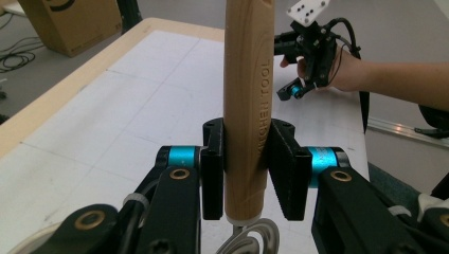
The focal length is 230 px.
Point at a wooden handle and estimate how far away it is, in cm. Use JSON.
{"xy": [250, 13], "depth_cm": 8.6}
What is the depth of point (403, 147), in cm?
116.8
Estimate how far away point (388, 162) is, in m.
1.104
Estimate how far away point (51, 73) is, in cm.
151.7
